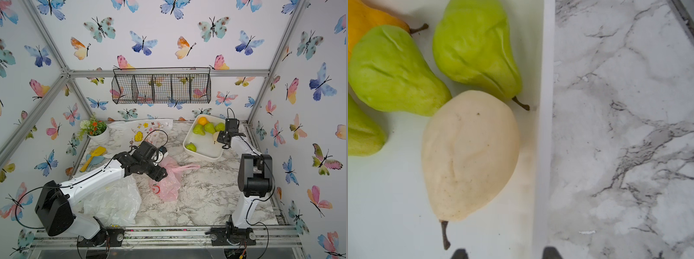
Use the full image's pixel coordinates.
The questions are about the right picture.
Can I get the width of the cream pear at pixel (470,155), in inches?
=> ~3.1in
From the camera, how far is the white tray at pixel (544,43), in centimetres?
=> ~14.7cm
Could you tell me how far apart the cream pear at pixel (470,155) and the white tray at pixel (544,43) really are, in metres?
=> ~0.085m
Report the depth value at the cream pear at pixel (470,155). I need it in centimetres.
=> ~14.2cm
